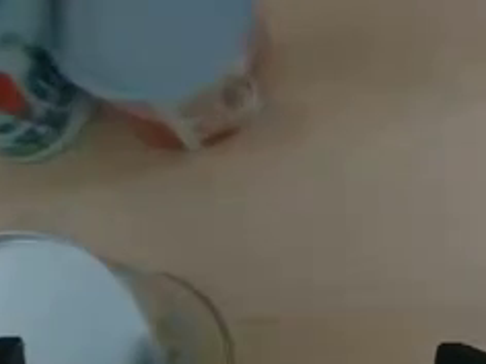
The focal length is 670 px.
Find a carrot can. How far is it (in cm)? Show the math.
Pixel: (155, 27)
Edges: (50, 19), (258, 19)
Apparent size = 258 - 50 = 208 px
Real size: about 6.2 cm
Distance = focal length * real size / apparent size = 670 * 6.2 / 208 = 20.0 cm
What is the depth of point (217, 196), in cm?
23.7
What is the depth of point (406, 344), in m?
0.216
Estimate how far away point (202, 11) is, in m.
0.191
